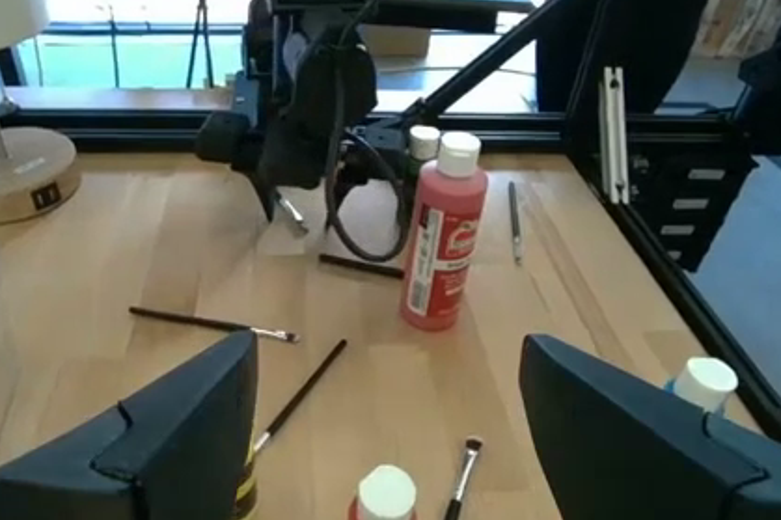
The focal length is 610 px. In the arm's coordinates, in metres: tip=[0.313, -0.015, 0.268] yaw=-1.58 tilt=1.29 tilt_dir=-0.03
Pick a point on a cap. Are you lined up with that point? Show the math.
Cap: at (386, 498)
Spot straight below the gripper: below the image
Offset right in the image ≈ 0.024 m
Offset up in the image ≈ 0.081 m
Image right, in the arm's axes = (cos(yaw), sin(yaw)) = (cos(-1.58), sin(-1.58)) = (-0.009, -1.000)
Image up, in the arm's axes = (-sin(yaw), cos(yaw)) = (1.000, -0.009)
Move = offset right · image right + offset up · image up = 0.024 · (-0.009, -1.000) + 0.081 · (1.000, -0.009) = (0.081, -0.025) m
Target = tip + move = (0.313, -0.015) + (0.081, -0.025) = (0.394, -0.040) m
Distance to move = √(0.081² + (-0.025)²) = 0.085 m
Lined up (within 0.02 m)? 0.085 ≥ 0.02, so no
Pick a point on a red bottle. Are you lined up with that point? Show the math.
Red bottle: at (452, 179)
Spot straight below the gripper: below the image
Offset right in the image ≈ 0.080 m
Offset up in the image ≈ 0.293 m
Image right, in the arm's axes = (cos(yaw), sin(yaw)) = (cos(-1.58), sin(-1.58)) = (-0.009, -1.000)
Image up, in the arm's axes = (-sin(yaw), cos(yaw)) = (1.000, -0.009)
Move = offset right · image right + offset up · image up = 0.080 · (-0.009, -1.000) + 0.293 · (1.000, -0.009) = (0.292, -0.083) m
Target = tip + move = (0.313, -0.015) + (0.292, -0.083) = (0.605, -0.098) m
Distance to move = √(0.292² + (-0.083)²) = 0.304 m
Lined up (within 0.02 m)? 0.304 ≥ 0.02, so no
